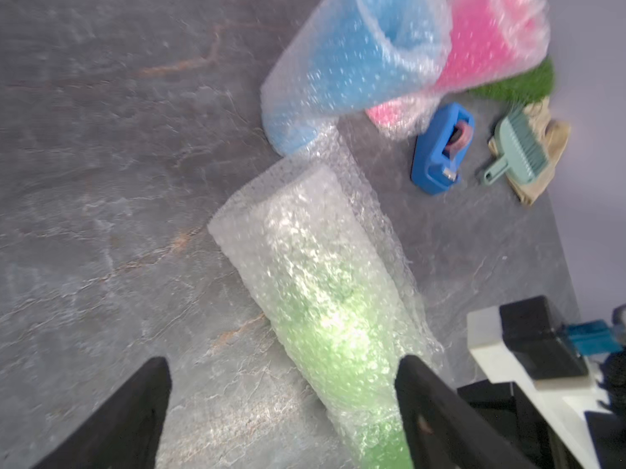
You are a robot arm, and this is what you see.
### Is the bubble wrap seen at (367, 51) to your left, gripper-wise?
no

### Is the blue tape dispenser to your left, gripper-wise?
no

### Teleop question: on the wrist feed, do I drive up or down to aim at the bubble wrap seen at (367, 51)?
up

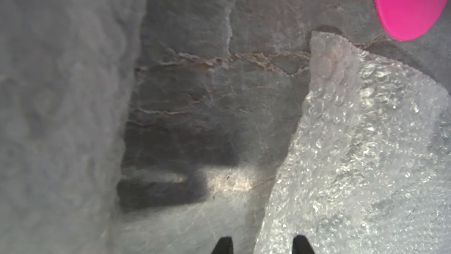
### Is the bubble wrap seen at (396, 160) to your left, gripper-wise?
no

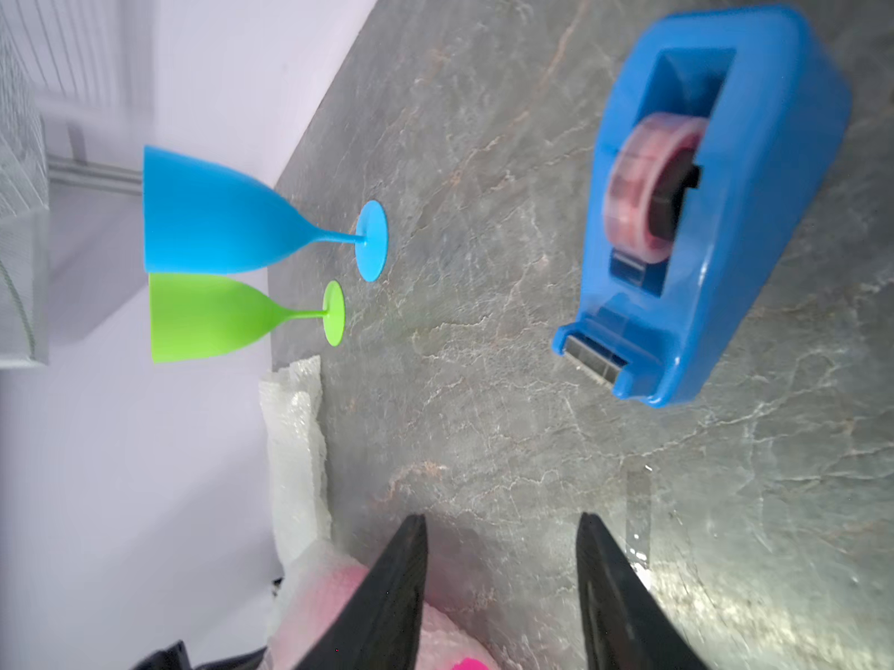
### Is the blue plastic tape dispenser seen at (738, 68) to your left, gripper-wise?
no

